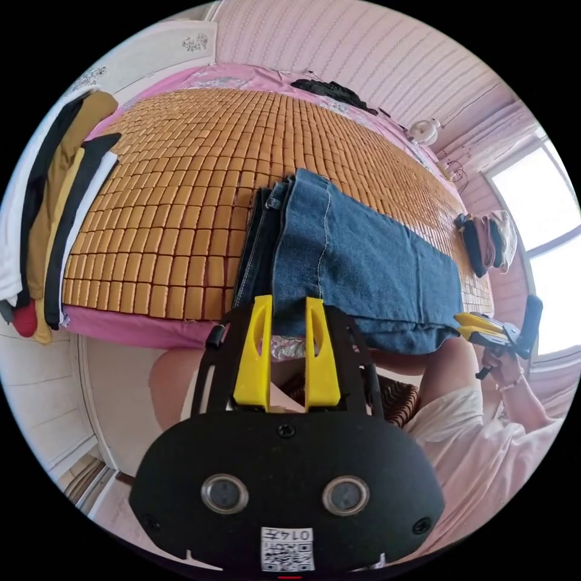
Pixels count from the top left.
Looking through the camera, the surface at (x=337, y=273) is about 20 centimeters away.
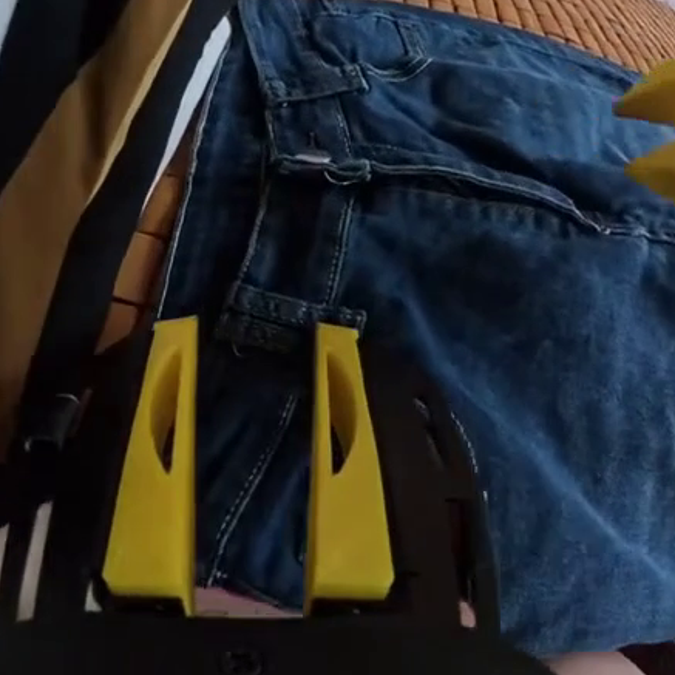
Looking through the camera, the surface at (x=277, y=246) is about 19 centimeters away.
